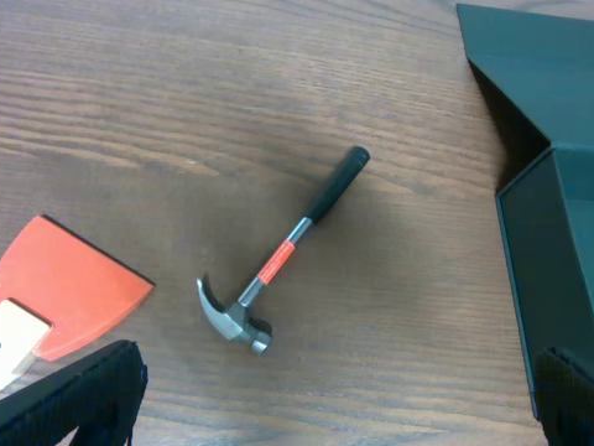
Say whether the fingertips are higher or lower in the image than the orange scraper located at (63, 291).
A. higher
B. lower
B.
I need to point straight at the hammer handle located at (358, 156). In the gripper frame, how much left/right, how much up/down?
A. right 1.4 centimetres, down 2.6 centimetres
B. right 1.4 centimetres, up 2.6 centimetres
A.
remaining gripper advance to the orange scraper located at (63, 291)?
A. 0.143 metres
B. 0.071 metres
A.
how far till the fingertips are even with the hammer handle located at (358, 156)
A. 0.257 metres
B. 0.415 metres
A.
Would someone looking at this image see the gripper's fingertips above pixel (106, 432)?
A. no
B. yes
B.
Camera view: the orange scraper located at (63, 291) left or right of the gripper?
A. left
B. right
A.
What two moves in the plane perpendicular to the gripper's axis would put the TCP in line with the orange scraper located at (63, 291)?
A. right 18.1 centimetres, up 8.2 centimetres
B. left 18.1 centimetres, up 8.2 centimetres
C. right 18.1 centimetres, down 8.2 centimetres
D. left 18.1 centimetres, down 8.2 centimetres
D.
